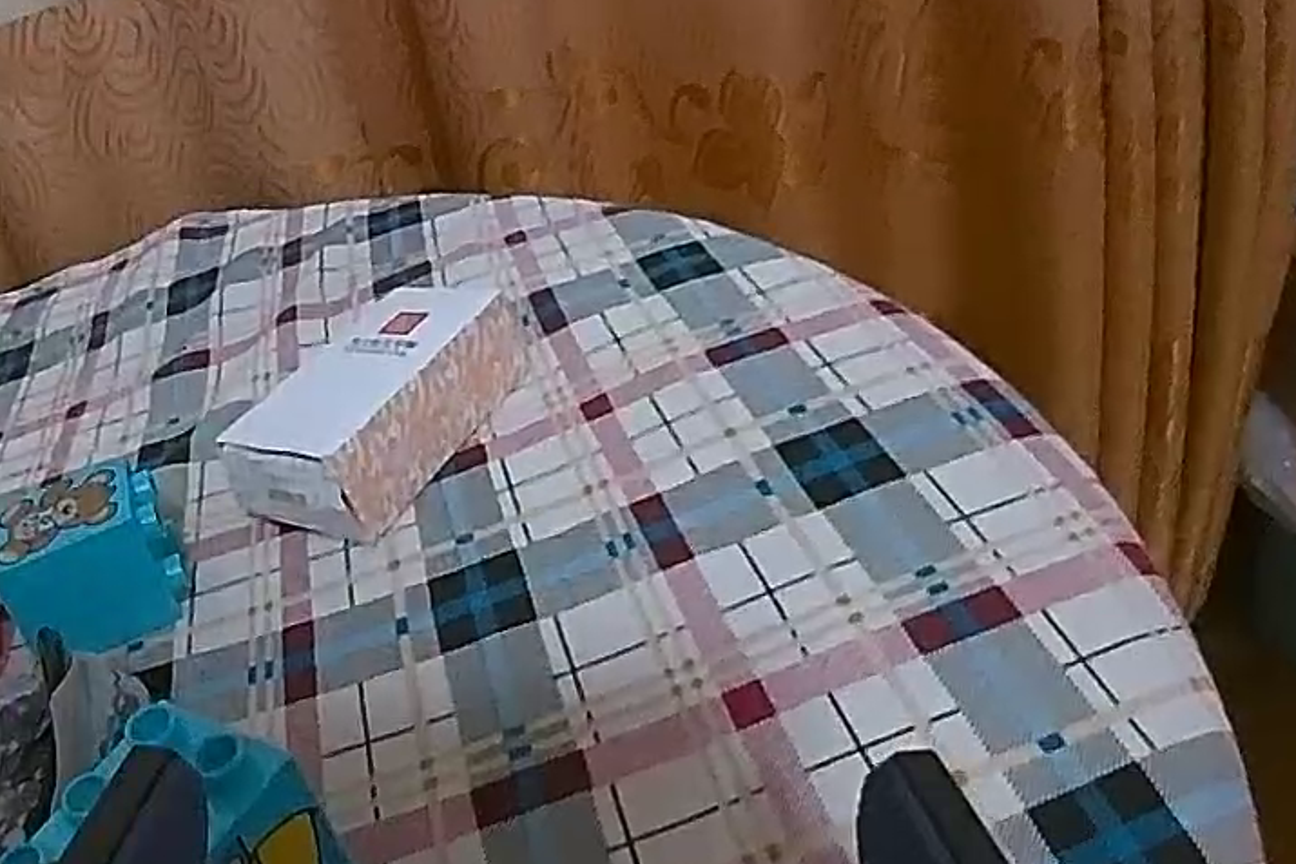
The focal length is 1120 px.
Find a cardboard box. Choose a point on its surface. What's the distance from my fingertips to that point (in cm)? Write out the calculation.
Where the fingertips would meet: pixel (536, 777), depth: about 12.9 cm
Cardboard box: pixel (357, 428), depth: about 25.7 cm
Ahead = object depth - fingertip depth = 25.7 - 12.9 = 12.8 cm
Right of the fingertips: about -4.0 cm
Down from the fingertips: about -4.6 cm
Straight-line distance = sqrt(ahead^2 + right^2 + down^2) = sqrt(12.8^2 + (-4.0)^2 + (-4.6)^2) = 14.2 cm
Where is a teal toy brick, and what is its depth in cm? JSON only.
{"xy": [86, 560], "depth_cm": 23.9}
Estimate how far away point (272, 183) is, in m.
0.483
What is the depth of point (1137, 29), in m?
0.521
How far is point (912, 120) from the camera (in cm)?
64.3
